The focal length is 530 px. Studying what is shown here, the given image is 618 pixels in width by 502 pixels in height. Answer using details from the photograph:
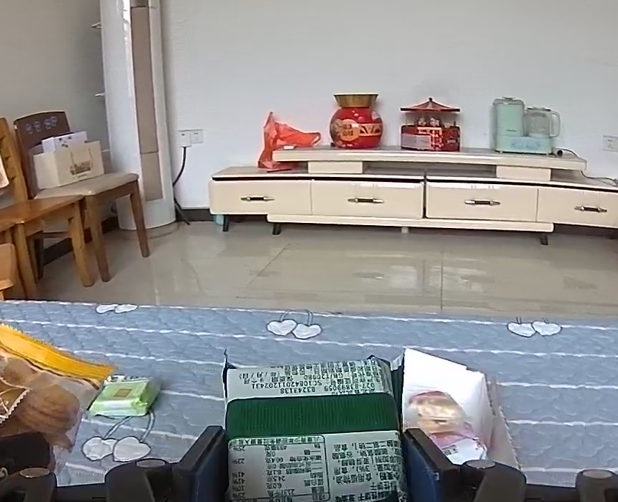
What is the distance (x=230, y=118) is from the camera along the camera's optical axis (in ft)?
10.319

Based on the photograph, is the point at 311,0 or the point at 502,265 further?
the point at 311,0

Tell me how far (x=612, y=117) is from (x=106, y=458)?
3.112 metres

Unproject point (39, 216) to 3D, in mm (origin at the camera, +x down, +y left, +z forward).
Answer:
(-162, 1081, 1959)

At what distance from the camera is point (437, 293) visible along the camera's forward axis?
2203mm

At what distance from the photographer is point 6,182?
2.158 metres

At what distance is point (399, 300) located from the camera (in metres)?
2.155

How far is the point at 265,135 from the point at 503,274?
61.70 inches

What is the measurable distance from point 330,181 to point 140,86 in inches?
48.45

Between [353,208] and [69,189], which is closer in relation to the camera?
[69,189]

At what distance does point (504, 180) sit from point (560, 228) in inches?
18.82

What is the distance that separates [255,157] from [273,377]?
10.248 feet

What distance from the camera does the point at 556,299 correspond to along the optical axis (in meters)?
2.085

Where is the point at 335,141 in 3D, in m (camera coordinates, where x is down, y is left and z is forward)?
(-0.614, -0.146, 2.951)

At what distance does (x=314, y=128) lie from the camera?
10.017 feet

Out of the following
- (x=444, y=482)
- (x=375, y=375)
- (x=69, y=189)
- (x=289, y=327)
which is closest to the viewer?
(x=444, y=482)

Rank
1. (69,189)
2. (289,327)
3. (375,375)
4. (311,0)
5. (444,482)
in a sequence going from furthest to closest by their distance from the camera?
(311,0)
(69,189)
(289,327)
(375,375)
(444,482)

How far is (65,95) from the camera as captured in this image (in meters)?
2.698

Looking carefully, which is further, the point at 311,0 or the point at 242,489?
the point at 311,0

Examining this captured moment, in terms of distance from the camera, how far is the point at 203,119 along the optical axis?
3181 millimetres

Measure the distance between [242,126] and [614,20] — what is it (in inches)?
91.25

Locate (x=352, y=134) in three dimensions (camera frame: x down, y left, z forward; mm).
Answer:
(-640, -232, 2874)

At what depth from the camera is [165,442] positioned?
477mm
